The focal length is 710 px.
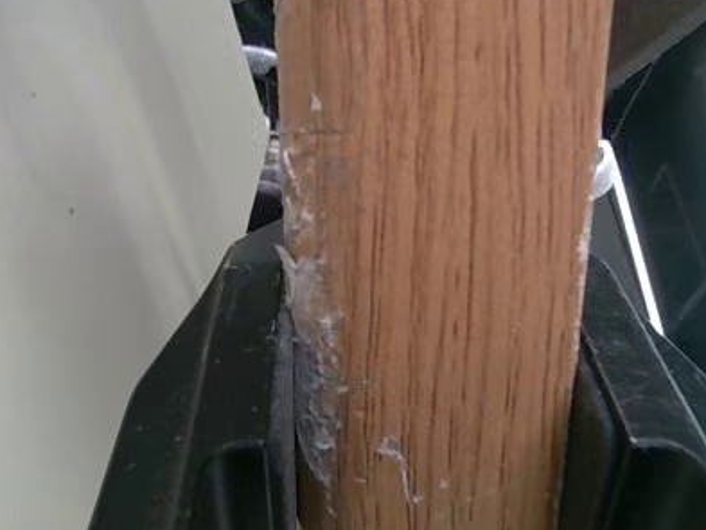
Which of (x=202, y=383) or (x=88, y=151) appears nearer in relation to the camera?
(x=202, y=383)

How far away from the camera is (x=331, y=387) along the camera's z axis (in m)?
0.068

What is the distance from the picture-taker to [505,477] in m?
0.070

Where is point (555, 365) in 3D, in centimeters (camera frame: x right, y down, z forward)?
(1.9, 0.9, 6.7)

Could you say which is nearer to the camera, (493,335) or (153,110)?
(493,335)

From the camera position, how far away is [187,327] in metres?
0.072

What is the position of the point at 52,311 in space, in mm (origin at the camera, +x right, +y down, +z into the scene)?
(-105, 16, 248)

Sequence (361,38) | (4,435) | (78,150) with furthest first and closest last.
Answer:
(78,150) > (4,435) > (361,38)

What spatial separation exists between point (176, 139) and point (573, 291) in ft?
1.172

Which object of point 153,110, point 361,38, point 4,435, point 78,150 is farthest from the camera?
point 153,110

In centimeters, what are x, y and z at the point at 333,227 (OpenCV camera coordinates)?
(-0.2, -0.3, 6.2)

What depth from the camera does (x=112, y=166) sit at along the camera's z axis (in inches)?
12.19

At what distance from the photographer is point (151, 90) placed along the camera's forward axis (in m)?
0.371

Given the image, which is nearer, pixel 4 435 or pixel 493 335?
pixel 493 335

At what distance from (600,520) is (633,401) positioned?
0.011 metres

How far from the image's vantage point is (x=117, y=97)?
328 millimetres

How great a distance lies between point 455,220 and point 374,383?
17 millimetres

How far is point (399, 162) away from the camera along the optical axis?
6.0cm

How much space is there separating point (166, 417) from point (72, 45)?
27.5 centimetres

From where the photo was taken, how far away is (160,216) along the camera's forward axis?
1.152 feet

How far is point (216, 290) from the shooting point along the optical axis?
76 mm

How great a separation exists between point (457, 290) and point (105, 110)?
28.5cm
